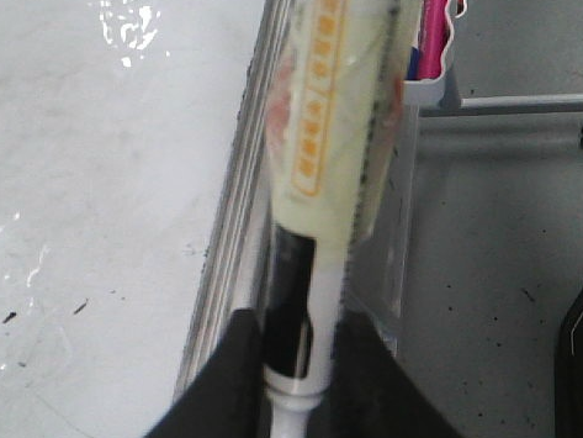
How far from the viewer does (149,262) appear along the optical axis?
0.207m

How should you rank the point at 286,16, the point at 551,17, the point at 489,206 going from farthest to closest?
the point at 551,17 → the point at 489,206 → the point at 286,16

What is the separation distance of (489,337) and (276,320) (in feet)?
3.201

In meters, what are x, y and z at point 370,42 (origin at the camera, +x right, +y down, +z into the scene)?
(0.011, -0.026, 0.087)

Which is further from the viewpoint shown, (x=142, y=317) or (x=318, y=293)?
(x=142, y=317)

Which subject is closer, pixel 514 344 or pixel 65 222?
pixel 65 222

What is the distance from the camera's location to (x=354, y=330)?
105 mm

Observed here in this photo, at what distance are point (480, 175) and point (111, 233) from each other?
1014 millimetres

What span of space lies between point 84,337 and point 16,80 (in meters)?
0.086

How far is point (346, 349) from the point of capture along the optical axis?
0.324ft

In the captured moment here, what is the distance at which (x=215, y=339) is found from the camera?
0.209m

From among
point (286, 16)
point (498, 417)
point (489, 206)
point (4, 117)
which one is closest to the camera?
point (4, 117)

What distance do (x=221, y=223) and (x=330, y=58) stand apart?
0.139 meters

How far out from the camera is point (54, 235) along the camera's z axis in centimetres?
19.5

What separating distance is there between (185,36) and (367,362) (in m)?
0.173

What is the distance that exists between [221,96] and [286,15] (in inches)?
1.88

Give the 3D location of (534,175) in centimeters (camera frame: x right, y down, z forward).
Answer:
(44.0, -7.8, 109.5)

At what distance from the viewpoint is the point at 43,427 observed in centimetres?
18.3

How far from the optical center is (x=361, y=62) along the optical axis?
0.289 feet

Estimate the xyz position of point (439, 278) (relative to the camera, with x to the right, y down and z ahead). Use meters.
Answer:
(0.260, 0.103, 1.071)

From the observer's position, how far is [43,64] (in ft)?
0.669

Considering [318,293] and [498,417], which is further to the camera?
[498,417]

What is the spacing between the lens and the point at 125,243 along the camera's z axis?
0.204 meters
